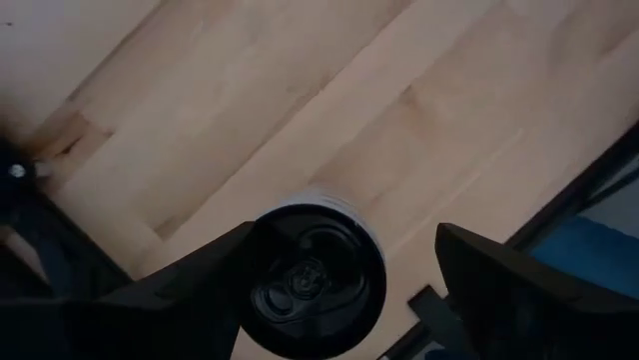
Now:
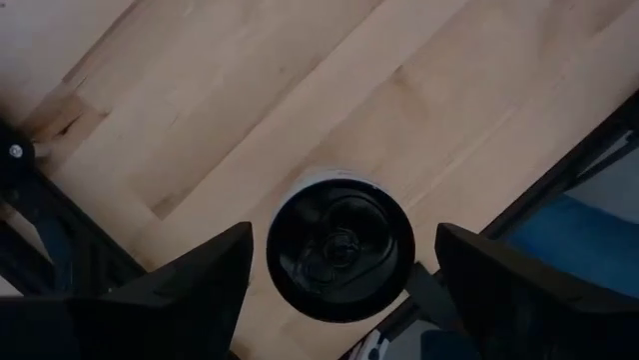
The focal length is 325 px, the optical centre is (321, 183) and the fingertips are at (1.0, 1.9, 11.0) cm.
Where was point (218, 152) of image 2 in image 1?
[222, 172]
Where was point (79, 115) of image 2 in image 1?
[82, 134]
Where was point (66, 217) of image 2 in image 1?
[67, 239]
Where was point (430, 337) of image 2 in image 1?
[432, 355]
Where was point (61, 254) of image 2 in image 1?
[60, 277]
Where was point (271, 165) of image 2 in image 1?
[275, 185]
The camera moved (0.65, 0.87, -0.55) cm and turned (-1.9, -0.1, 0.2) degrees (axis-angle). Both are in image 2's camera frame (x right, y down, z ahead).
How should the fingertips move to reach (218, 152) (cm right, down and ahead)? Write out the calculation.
Same point in image 1: (222, 172)
Lens distortion: small
With the camera's turn undone = (222, 172) rotated by (1.9, 0.1, -0.2) degrees = (222, 162)
Shift in y = 162 - 152 = 10 px
Pixels from centre = 162 - 183 = -21 px
Depth = (focal length * move down - pixels from centre * move ahead) / shift = (325 * 0.87 - (-21) * (-0.55)) / 10 = (282.75 - 11.55) / 10 = 271.2 / 10 = 27.1 cm
Right of the camera = (x - centre x) * depth / focal length = (218 - 321) * 27.1 / 325 = -8.6 cm
Down from the camera = (y - centre y) * depth / focal length = (152 - 183) * 27.1 / 325 = -2.6 cm
From the fingertips = (right, down, depth) - fingertips = (-8.6, -2.6, 27.1) - (1.0, 1.9, 11.0) = (-9.6, -4.5, 16.1) cm
Between the fingers? no
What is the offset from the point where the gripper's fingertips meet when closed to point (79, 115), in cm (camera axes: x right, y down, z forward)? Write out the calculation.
Same point in image 1: (82, 134)
Lens distortion: small
With the camera's turn undone = (82, 134) rotated by (1.9, 0.1, -0.2) degrees = (81, 124)
Shift in y = 124 - 115 = 9 px, too small to triangulate
Estimated depth: about 26.3 cm
Right of the camera: about -19.9 cm
Down from the camera: about -5.6 cm
From the fingertips = (right, down, depth) - fingertips = (-19.9, -5.6, 26.3) - (1.0, 1.9, 11.0) = (-20.9, -7.5, 15.3) cm
Between the fingers? no
